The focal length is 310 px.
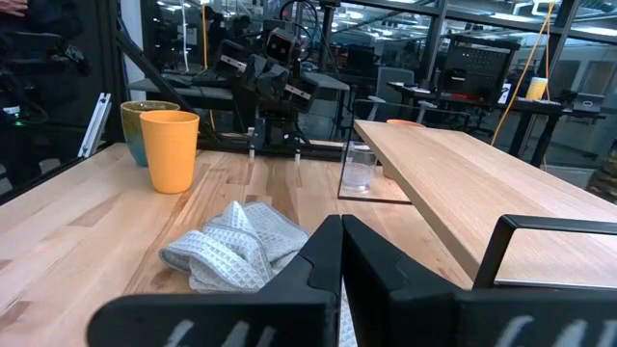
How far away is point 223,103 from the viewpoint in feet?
3.799

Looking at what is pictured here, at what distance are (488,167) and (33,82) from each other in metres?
0.930

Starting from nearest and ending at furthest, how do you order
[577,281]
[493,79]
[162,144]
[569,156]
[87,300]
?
[577,281]
[87,300]
[162,144]
[493,79]
[569,156]

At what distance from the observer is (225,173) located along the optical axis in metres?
0.635

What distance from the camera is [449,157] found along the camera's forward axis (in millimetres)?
405

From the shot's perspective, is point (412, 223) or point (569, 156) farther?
point (569, 156)

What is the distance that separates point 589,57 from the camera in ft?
11.787

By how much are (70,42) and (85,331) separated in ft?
2.156

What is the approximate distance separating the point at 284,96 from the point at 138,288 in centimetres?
39.4

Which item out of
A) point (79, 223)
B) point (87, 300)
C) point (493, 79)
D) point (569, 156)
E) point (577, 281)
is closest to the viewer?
point (577, 281)

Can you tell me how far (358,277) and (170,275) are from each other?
32.0 cm

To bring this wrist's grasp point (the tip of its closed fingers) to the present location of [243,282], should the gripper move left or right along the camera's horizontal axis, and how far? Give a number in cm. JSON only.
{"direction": "left", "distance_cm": 7.7}

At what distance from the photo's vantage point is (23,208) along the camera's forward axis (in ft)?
1.374

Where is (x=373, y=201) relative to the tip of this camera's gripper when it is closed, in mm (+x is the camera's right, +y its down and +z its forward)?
(102, 34, 486)

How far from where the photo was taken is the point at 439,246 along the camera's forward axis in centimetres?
47.2

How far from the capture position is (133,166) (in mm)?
606

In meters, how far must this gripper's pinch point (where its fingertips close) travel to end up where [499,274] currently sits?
0.117

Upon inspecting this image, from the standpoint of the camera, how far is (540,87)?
2.620 metres

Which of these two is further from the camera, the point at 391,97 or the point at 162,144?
the point at 391,97

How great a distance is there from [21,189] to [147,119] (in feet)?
0.685

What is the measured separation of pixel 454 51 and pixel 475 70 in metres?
0.219

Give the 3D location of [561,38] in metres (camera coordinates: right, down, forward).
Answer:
(2.762, -1.524, 3.457)

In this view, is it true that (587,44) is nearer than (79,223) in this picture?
No

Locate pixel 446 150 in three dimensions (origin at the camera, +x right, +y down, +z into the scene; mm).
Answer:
(186, -33, 438)

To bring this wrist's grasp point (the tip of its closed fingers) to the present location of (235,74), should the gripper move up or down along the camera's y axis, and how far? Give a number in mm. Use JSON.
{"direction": "up", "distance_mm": 198}

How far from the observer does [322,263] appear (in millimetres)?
69

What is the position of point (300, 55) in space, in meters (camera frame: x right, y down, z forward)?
(-0.026, -0.217, 0.570)
